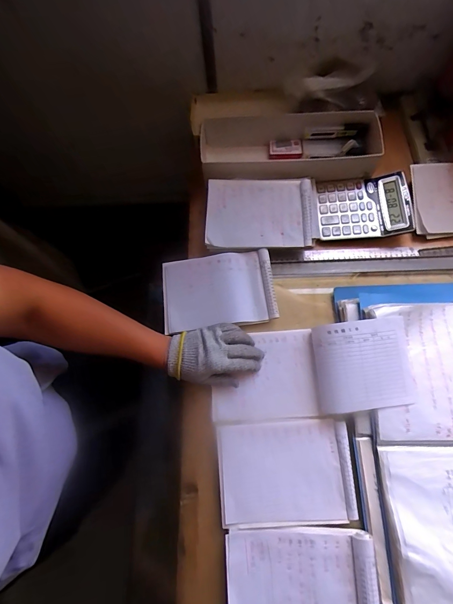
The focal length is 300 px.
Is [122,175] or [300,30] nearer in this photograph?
[300,30]

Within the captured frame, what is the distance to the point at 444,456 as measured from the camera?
0.452 m

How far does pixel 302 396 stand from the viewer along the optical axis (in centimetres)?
49.9

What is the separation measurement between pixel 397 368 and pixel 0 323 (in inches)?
21.33

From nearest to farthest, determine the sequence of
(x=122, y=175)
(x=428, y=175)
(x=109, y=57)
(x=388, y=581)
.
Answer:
(x=388, y=581)
(x=109, y=57)
(x=428, y=175)
(x=122, y=175)

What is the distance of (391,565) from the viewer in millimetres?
424

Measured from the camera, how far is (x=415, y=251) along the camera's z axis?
57.7cm

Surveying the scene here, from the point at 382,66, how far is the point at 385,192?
0.278 meters

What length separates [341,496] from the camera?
0.450 m

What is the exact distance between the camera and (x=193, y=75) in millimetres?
608

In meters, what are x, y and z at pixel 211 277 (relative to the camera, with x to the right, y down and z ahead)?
(-0.027, -0.045, 0.556)

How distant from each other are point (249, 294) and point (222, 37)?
1.546ft

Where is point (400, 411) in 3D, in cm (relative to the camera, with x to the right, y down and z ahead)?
(26.4, 16.6, 46.2)

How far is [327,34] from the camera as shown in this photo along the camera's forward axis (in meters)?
0.582

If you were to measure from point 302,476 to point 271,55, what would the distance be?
76.0 centimetres

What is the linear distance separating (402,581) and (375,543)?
0.046 m

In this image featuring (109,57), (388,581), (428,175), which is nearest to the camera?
(388,581)

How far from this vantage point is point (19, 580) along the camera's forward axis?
0.593 meters

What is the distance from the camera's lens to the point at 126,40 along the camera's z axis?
1.617 ft

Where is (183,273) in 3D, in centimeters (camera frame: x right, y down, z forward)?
(-8.1, -5.3, 56.8)

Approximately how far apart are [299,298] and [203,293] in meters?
0.175

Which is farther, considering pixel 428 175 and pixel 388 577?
pixel 428 175

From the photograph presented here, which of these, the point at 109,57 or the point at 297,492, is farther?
the point at 109,57
